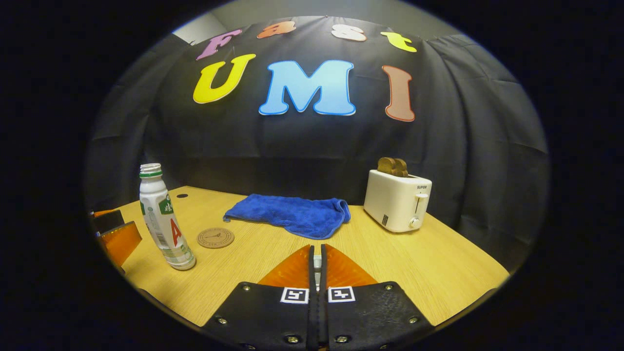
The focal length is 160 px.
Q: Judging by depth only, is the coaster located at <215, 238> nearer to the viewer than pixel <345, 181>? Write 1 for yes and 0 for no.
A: 1
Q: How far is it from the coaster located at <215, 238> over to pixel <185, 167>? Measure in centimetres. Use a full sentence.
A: The coaster located at <215, 238> and pixel <185, 167> are 51 cm apart.
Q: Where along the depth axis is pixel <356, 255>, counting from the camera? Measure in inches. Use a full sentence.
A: Pixel <356, 255> is at a depth of 11 in.
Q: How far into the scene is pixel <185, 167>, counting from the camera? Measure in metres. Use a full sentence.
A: Looking through the camera, pixel <185, 167> is about 0.56 m away.
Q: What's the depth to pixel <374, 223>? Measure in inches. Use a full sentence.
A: The estimated depth of pixel <374, 223> from the camera is 18 in.
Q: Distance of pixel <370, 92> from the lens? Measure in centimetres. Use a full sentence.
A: From the viewpoint of this photo, pixel <370, 92> is 52 cm away.
